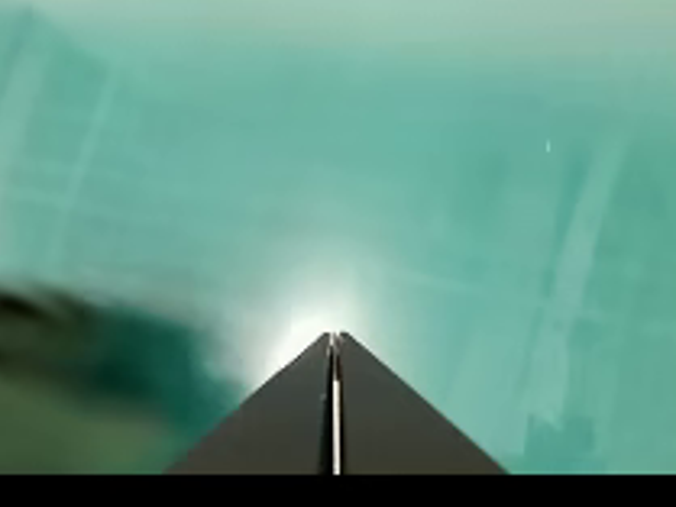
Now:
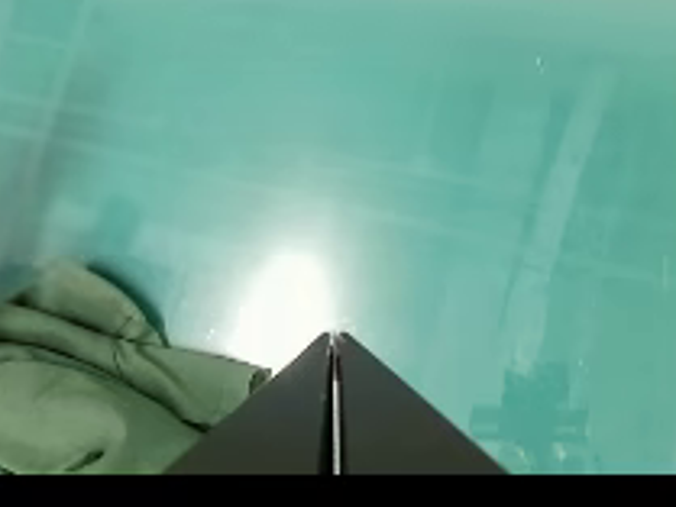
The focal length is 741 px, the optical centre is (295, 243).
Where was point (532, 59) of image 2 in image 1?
[544, 134]
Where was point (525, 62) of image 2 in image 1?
[538, 137]
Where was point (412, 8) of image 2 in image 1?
[429, 86]
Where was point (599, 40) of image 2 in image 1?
[608, 116]
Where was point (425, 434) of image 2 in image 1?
on the gripper
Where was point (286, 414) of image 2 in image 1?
on the gripper
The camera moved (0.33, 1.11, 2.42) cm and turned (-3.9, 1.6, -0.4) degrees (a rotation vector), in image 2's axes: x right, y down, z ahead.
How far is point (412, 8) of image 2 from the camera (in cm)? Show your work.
Same point in image 1: (429, 86)
Lens distortion: small
Without the rotation = (429, 86) rotated by (3.9, -1.6, 0.4) degrees = (411, 34)
Parallax in y = 34 - 8 = 26 px
Pixels from centre = 34 - 243 = -209 px
Depth = (focal length · move down - pixels from centre · move ahead) / parallax = (741 · 1.11 - (-209) · 2.42) / 26 = (822.51 - (-505.78)) / 26 = 1328.29 / 26 = 51.1 cm
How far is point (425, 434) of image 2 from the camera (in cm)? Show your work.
Same point in image 1: it moves with the camera, so can't triangulate
Estimated depth ≈ 11.4 cm
